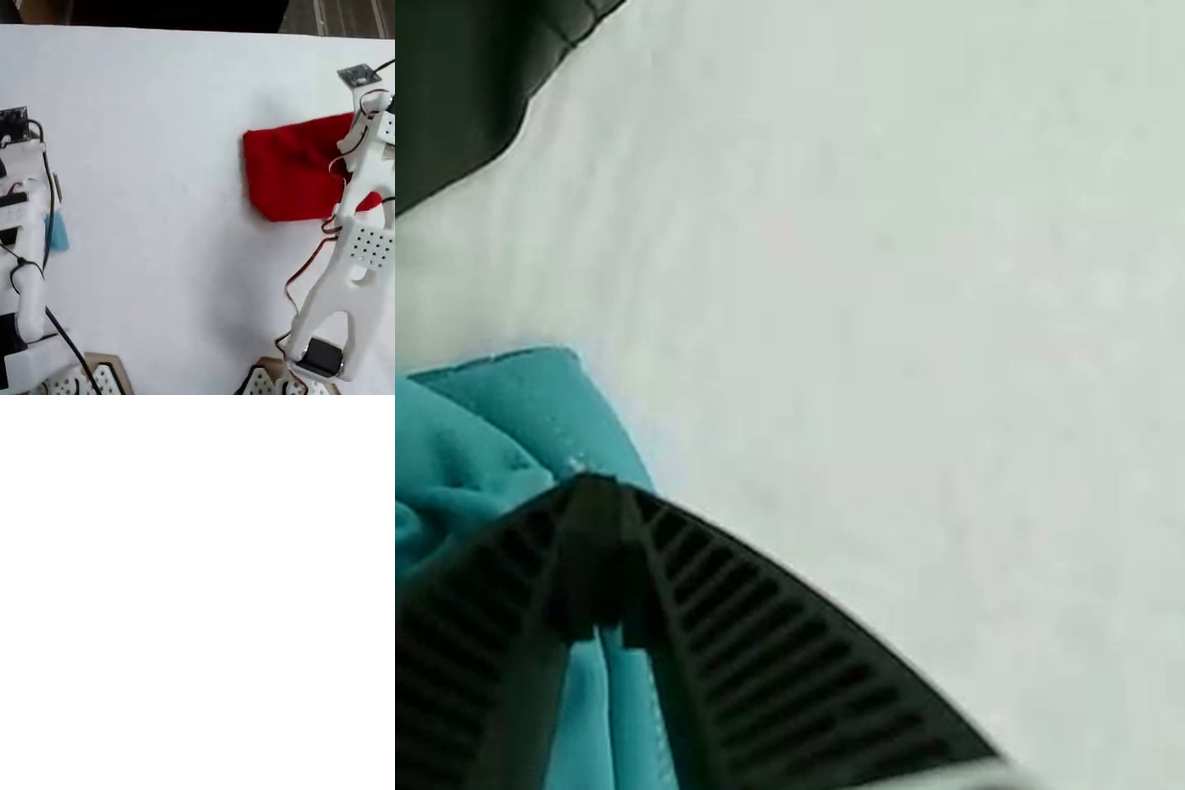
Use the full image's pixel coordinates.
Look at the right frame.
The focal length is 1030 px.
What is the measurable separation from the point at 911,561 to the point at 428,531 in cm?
7.4

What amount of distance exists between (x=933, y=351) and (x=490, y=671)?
9.9 centimetres

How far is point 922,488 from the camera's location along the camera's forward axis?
0.553ft

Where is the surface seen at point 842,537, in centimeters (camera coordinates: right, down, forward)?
(0.8, 2.2, 16.6)

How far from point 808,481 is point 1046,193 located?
0.063 m

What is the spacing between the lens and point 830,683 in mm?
93

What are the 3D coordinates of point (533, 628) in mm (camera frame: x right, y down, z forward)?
(-25, 23, 100)

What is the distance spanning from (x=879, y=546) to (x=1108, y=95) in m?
0.086

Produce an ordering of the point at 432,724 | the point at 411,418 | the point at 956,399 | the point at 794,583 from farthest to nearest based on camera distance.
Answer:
the point at 956,399, the point at 411,418, the point at 794,583, the point at 432,724

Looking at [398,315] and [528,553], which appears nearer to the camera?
[528,553]

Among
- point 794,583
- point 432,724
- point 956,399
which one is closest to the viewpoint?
point 432,724

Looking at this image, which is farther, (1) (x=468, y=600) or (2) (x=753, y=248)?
(2) (x=753, y=248)

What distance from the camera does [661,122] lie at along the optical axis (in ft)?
0.568

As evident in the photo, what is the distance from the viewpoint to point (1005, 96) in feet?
0.589

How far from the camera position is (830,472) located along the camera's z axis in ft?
0.550

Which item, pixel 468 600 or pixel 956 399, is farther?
pixel 956 399

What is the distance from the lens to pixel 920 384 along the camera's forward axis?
0.171 metres

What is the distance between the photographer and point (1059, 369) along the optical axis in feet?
0.568

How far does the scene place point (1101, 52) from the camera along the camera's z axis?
0.182m

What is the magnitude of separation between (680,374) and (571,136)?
45 mm

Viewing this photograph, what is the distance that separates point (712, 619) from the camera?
100 mm

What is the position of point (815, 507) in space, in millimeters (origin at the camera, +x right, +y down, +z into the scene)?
(4, 18, 167)
